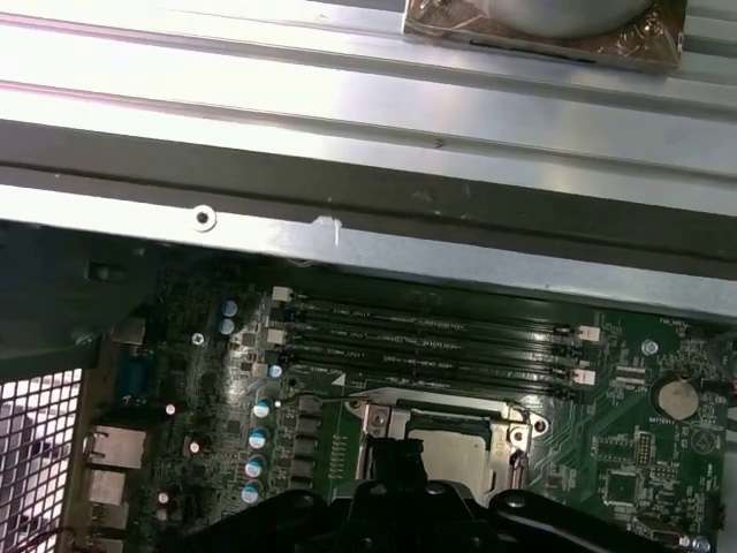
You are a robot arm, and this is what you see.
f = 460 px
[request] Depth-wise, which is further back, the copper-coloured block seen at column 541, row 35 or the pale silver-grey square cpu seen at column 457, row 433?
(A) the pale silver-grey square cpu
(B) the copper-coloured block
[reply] B
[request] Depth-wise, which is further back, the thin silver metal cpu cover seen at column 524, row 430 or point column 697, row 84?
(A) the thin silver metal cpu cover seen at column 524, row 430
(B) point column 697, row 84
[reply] B
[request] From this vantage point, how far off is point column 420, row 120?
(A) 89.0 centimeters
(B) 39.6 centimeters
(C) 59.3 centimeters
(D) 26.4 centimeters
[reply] D
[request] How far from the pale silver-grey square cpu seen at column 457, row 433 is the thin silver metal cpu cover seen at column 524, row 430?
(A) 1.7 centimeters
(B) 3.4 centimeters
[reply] B
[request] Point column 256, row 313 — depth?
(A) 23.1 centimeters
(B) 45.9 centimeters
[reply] A
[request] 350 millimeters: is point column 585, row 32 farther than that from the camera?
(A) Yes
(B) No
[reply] B
